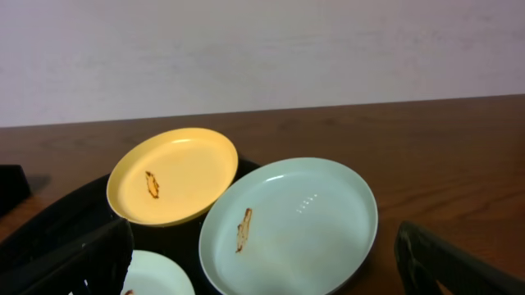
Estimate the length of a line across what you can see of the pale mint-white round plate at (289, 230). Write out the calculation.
Real size ≈ 18.0 cm
Opposite edges: (203, 226), (376, 226)
Size in pixels = 376 - 203 = 173 px
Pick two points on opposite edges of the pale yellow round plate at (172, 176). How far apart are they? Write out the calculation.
Real size ≈ 17.9 cm
Opposite edges: (111, 208), (234, 147)
Size in pixels = sqrt((234 - 111)^2 + (208 - 147)^2) = 137 px
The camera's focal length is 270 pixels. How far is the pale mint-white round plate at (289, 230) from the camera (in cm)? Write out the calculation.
Depth = focal length * real size / size in pixels = 270 * 18.0 / 173 = 28.1 cm
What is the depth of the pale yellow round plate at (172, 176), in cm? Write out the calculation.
Depth = focal length * real size / size in pixels = 270 * 17.9 / 137 = 35.3 cm
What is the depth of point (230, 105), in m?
0.591
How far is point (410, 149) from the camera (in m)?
0.420
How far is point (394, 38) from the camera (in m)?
0.507
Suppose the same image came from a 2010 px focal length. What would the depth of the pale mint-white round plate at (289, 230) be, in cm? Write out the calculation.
Depth = focal length * real size / size in pixels = 2010 * 18.0 / 173 = 209.1 cm
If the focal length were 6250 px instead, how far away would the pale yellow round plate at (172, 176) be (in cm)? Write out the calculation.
Depth = focal length * real size / size in pixels = 6250 * 17.9 / 137 = 816.6 cm
